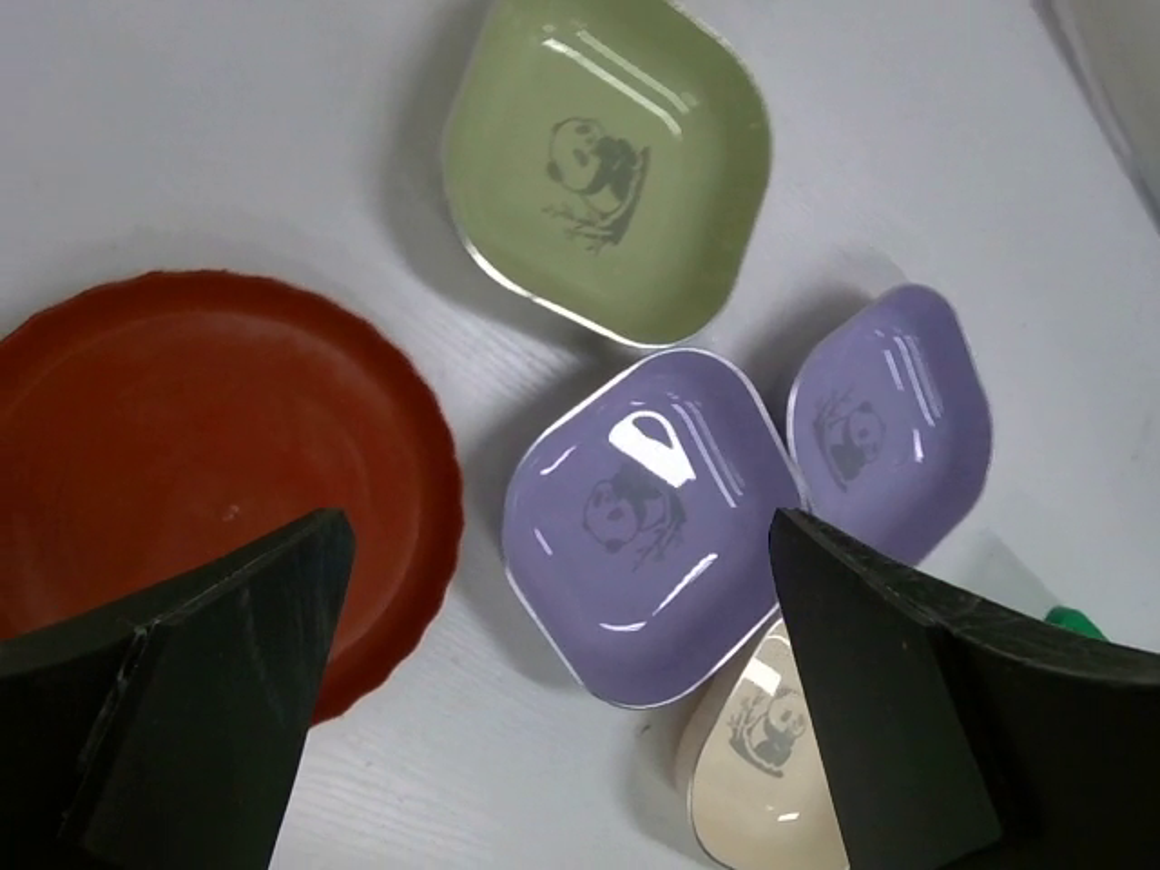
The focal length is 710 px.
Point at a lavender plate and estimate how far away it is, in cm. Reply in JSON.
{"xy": [642, 502], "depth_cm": 34.5}
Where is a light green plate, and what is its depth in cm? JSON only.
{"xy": [606, 162], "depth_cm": 32.3}
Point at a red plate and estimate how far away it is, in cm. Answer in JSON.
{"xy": [187, 408], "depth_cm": 25.4}
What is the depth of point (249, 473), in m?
0.265
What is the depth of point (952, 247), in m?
0.437
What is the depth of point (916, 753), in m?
0.087
